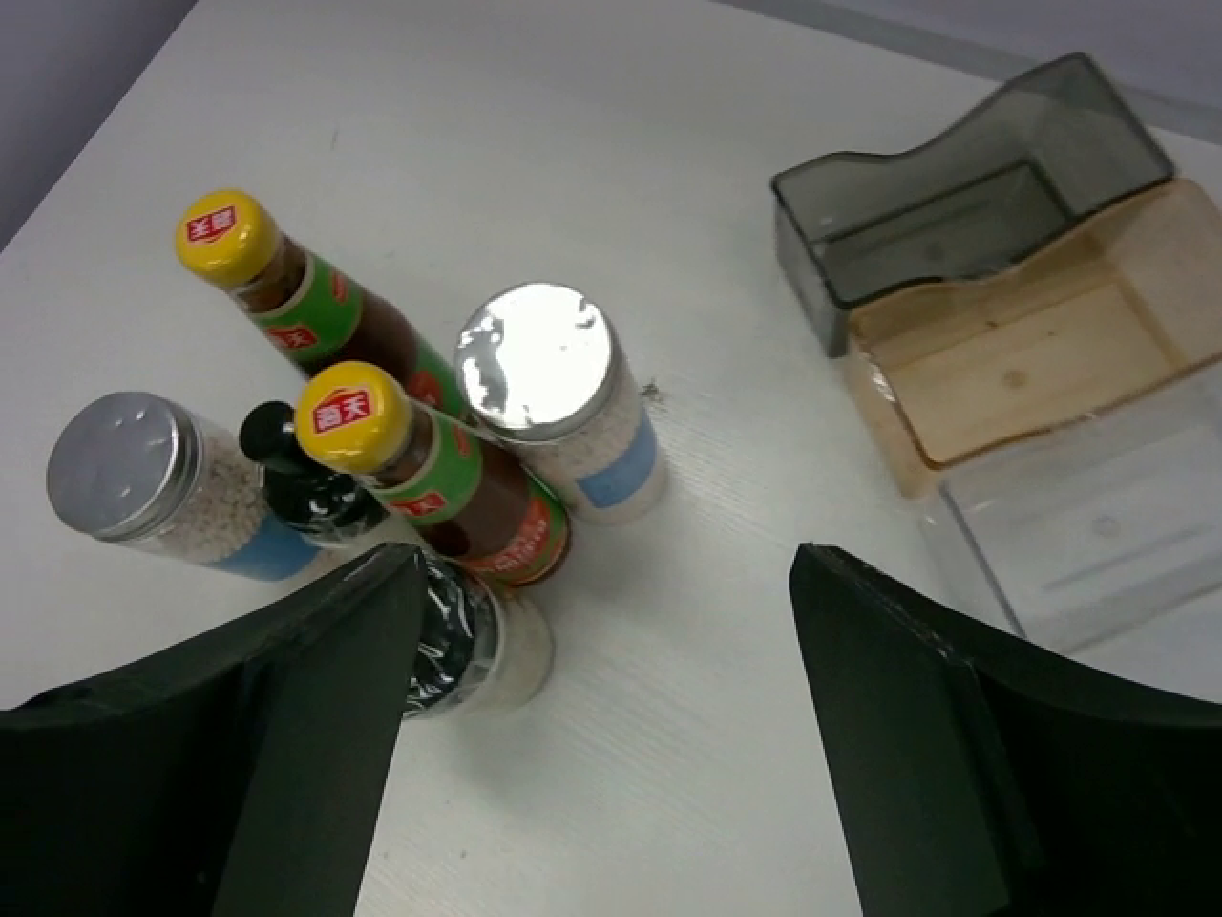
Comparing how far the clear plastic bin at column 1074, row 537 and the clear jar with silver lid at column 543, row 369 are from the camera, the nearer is the clear jar with silver lid.
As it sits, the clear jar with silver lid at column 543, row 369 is 147 mm tall.
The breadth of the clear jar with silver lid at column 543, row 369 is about 51 mm.
